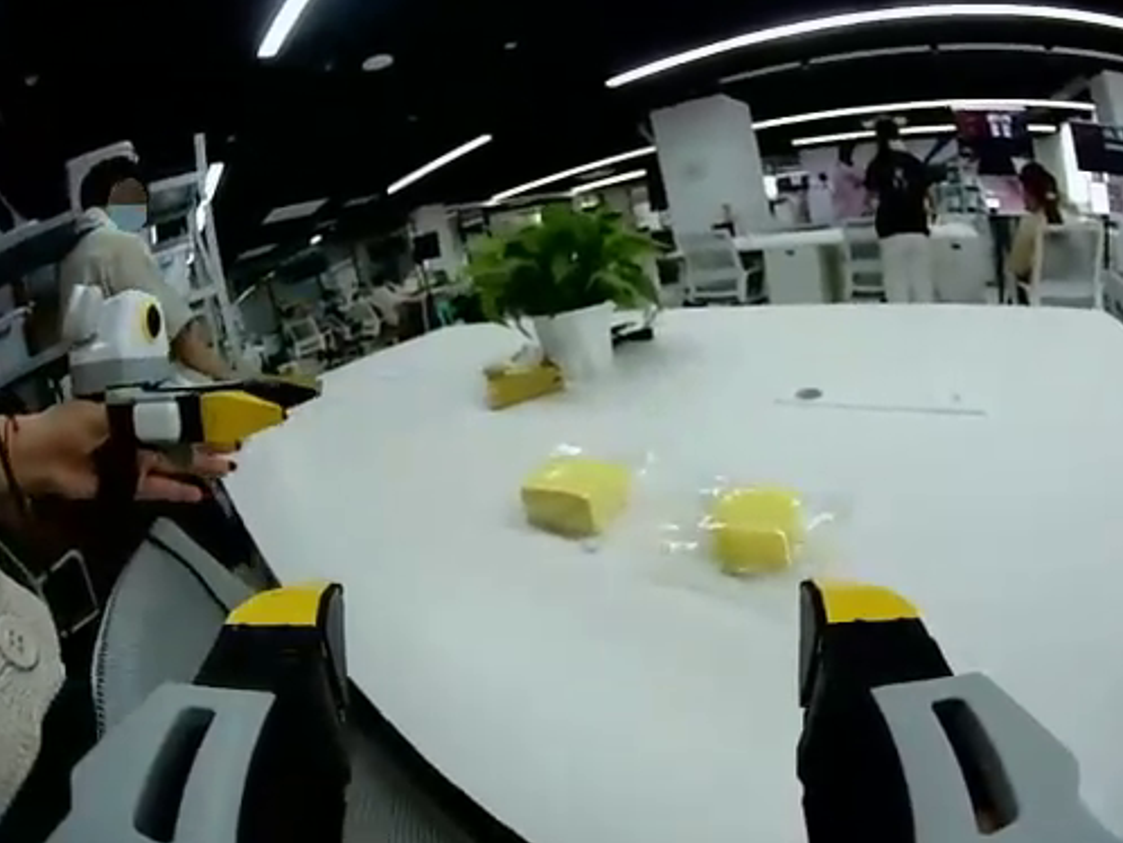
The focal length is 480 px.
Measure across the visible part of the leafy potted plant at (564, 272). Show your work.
True size ≈ 23.9 cm
Opposite edges: (532, 318), (607, 214)
Size in pixels = √((607 − 532)² + (318 − 214)²) = 128 px
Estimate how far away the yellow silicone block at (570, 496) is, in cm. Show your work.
True size ≈ 9.9 cm
Opposite edges: (521, 488), (624, 505)
Size in pixels = √((624 − 521)² + (505 − 488)²) = 104 px
Distance from the camera = focal length × true size / size in pixels = 480 × 9.9 / 104 = 45.7 cm
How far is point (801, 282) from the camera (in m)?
2.940
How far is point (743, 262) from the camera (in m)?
3.381
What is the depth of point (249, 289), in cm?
496.1
